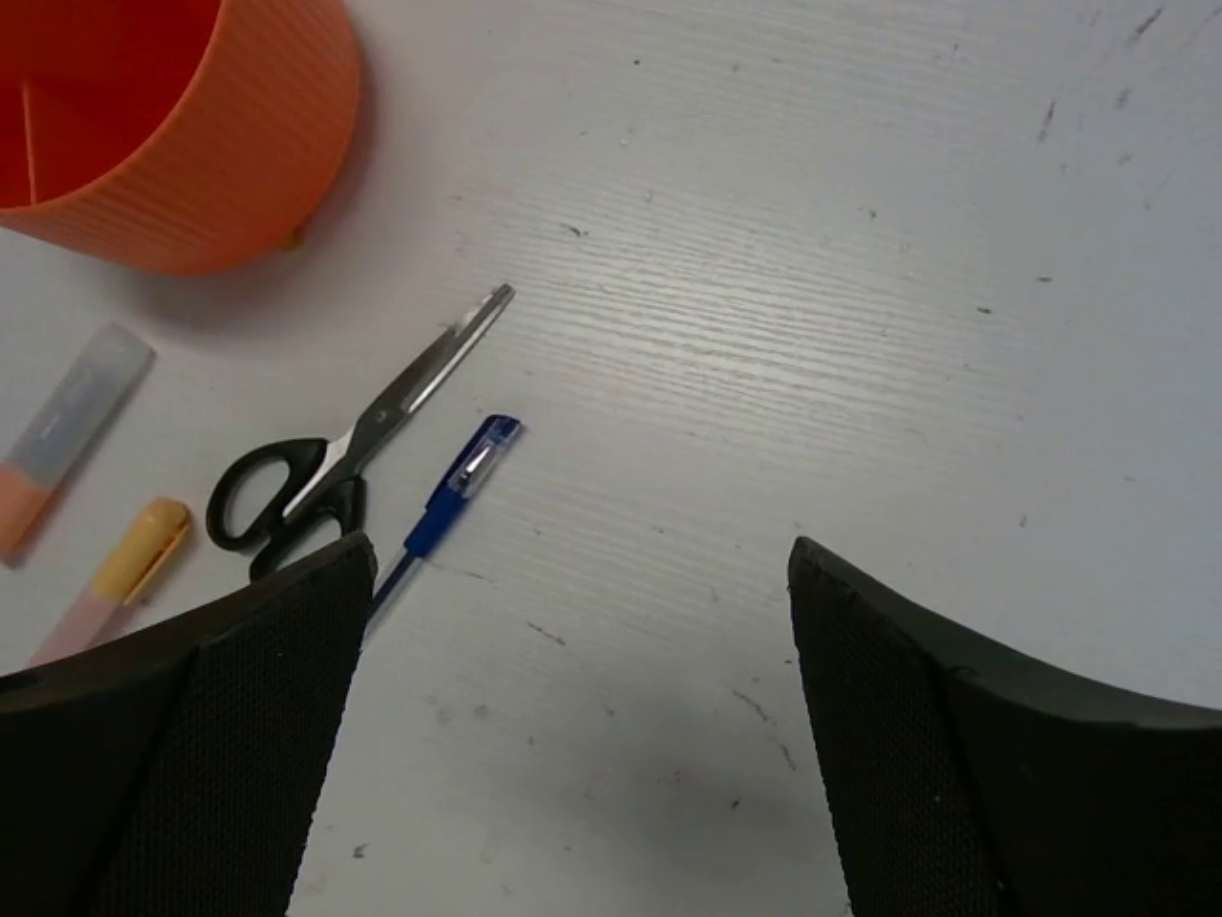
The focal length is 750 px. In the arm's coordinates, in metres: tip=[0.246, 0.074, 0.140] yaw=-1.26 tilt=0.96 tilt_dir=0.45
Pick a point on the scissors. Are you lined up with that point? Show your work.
Scissors: pixel (325, 488)
Where the gripper would land if lowered vertically: (662, 536)
Error right in the picture ~ -0.134 m
Error up in the picture ~ 0.017 m
Picture right, in the arm's axes = (cos(yaw), sin(yaw)) = (cos(-1.26), sin(-1.26)) = (0.306, -0.952)
Picture up, in the arm's axes = (-sin(yaw), cos(yaw)) = (0.952, 0.306)
Move = error right * picture right + error up * picture up = -0.134 * (0.306, -0.952) + 0.017 * (0.952, 0.306) = (-0.025, 0.133) m
Goal = tip + move = (0.246, 0.074) + (-0.025, 0.133) = (0.221, 0.207) m
Length of the move = sqrt((-0.025)**2 + 0.133**2) = 0.135 m
Lined up (within 0.02 m)? 0.135 >= 0.02, so no
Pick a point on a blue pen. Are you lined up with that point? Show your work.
Blue pen: pixel (499, 430)
Where the gripper would land if lowered vertically: (662, 536)
Error right in the picture ~ -0.062 m
Error up in the picture ~ 0.039 m
Picture right, in the arm's axes = (cos(yaw), sin(yaw)) = (cos(-1.26), sin(-1.26)) = (0.306, -0.952)
Picture up, in the arm's axes = (-sin(yaw), cos(yaw)) = (0.952, 0.306)
Move = error right * picture right + error up * picture up = -0.062 * (0.306, -0.952) + 0.039 * (0.952, 0.306) = (0.018, 0.071) m
Goal = tip + move = (0.246, 0.074) + (0.018, 0.071) = (0.264, 0.145) m
Length of the move = sqrt(0.018**2 + 0.071**2) = 0.073 m
Lined up (within 0.02 m)? 0.073 >= 0.02, so no
